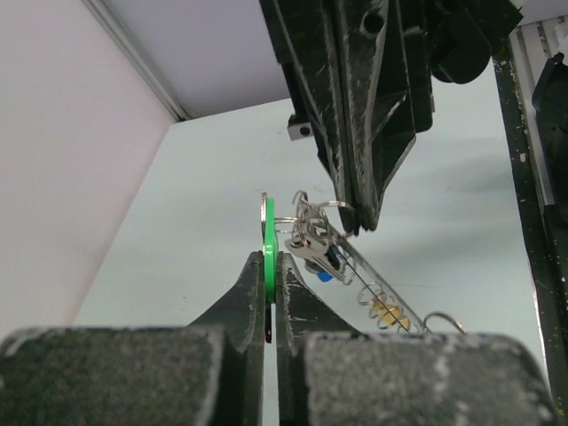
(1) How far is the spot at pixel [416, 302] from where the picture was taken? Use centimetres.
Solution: 46.2 cm, roughly.
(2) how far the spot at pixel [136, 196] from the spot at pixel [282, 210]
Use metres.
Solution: Roughly 0.370 m.
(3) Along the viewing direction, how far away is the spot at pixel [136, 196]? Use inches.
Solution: Depth: 32.2 in.
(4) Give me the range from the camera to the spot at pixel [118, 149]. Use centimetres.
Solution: About 79.6 cm from the camera.
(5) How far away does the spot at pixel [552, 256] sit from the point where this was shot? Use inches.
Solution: It's about 17.1 in away.
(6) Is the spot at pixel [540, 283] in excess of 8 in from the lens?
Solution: yep
